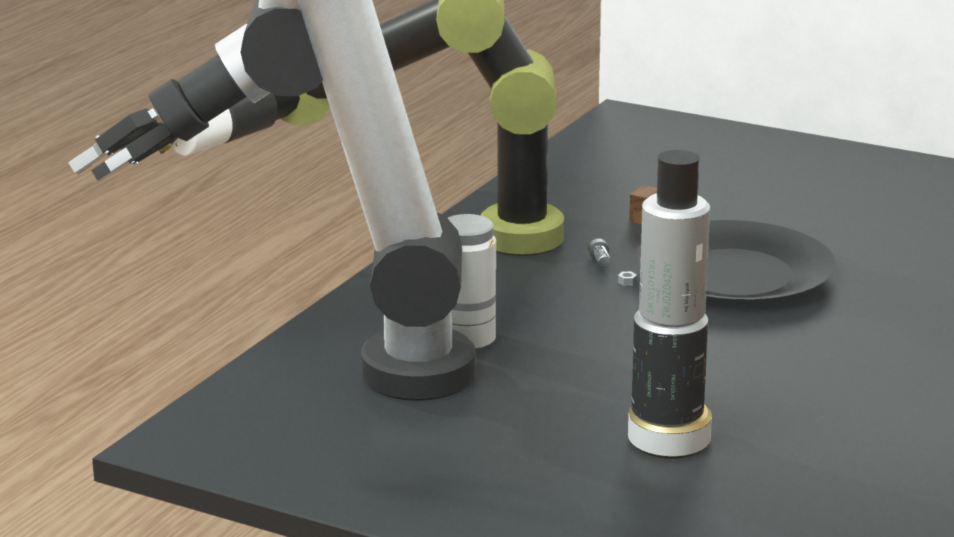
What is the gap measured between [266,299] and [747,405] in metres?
2.094

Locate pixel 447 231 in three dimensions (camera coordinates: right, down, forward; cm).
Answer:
(-3.2, -4.0, 229.8)

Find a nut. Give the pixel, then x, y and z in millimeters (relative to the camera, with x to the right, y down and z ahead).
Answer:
(627, 278), at (180, 12, 2563)

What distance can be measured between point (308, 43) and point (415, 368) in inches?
14.46

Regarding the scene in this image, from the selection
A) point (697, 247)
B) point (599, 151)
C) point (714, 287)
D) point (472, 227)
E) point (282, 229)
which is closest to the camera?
point (697, 247)

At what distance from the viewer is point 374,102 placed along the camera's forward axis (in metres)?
2.187

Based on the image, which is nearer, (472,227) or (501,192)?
(472,227)

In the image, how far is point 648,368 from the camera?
7.034 feet

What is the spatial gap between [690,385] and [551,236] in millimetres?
540

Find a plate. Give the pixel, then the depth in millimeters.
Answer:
(762, 260), 2625 millimeters

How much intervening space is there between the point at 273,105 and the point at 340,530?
824mm

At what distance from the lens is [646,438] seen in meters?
2.176

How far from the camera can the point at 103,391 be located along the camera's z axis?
389.2cm

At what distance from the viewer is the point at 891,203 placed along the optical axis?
9.204ft

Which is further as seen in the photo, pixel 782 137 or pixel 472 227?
pixel 782 137

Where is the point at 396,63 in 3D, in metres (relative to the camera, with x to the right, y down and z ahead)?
(-0.099, -0.253, 2.654)

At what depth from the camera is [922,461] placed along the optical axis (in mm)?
2173

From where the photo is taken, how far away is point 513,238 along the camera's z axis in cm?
263.8

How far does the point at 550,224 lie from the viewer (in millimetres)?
2651
